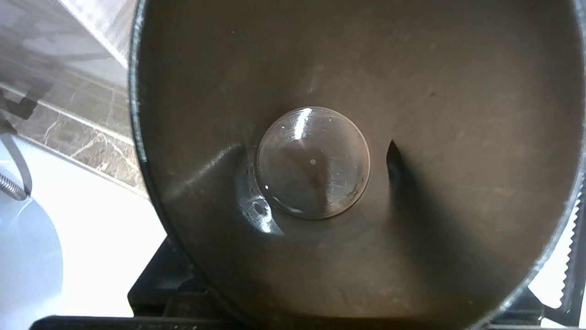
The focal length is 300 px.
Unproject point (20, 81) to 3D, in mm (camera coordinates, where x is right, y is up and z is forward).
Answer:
(-533, 173, 579)

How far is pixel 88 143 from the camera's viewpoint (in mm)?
543

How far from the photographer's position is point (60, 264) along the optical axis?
0.413m

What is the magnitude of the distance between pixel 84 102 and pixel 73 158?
0.110 m

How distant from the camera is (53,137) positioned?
549 millimetres

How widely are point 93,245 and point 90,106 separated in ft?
0.873

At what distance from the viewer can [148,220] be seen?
1.547ft

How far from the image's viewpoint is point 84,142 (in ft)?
1.784

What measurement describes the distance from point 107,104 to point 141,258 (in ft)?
0.987

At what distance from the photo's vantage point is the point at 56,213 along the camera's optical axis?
0.480 meters

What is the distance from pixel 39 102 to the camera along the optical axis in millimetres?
569

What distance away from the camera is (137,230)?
468 mm

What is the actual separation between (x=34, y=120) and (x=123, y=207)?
0.919ft

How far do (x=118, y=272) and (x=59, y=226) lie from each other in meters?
0.130

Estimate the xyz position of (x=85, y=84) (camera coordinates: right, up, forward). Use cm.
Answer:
(-39.7, 16.4, 56.5)

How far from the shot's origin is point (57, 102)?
1.853 ft

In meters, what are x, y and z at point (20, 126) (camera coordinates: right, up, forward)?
(-0.516, 0.084, 0.560)
